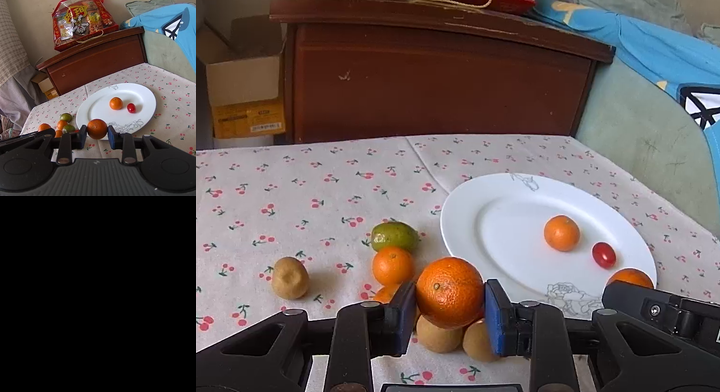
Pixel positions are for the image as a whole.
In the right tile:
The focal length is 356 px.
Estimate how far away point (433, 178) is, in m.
0.37
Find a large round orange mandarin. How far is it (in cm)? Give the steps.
Location: (449, 292)
Endpoints: (448, 256), (452, 329)
Apparent size = sqrt((452 - 448)^2 + (329 - 256)^2) = 73 px
True size ≈ 3.2 cm
Depth = focal length * true size / apparent size = 356 * 3.2 / 73 = 15.6 cm
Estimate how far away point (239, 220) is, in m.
0.27
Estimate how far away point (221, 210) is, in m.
0.27
